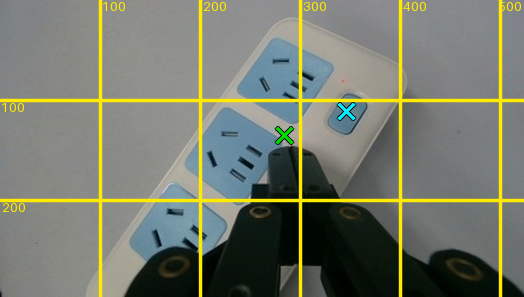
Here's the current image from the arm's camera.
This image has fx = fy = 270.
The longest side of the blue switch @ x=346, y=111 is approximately 1.7 centimetres.
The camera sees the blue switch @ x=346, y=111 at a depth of 11.5 centimetres.
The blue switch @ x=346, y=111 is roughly 1.0 centimetres across.
